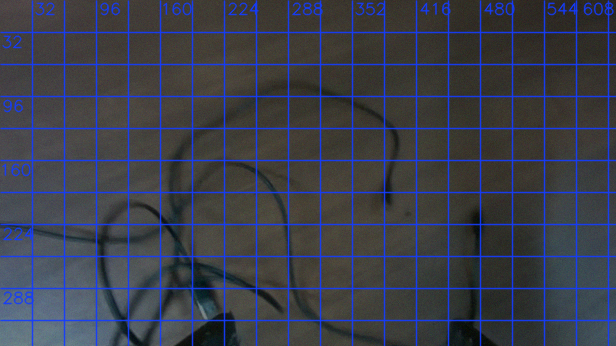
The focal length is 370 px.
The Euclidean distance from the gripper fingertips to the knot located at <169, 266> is 0.249 m.
